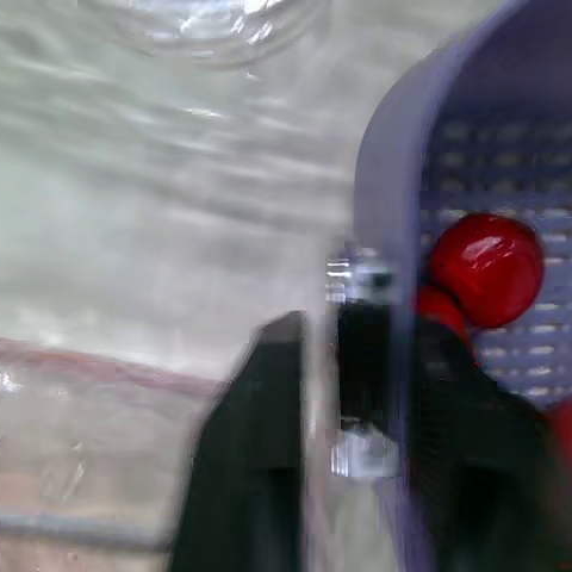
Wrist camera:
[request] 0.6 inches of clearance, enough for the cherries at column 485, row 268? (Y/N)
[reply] N.
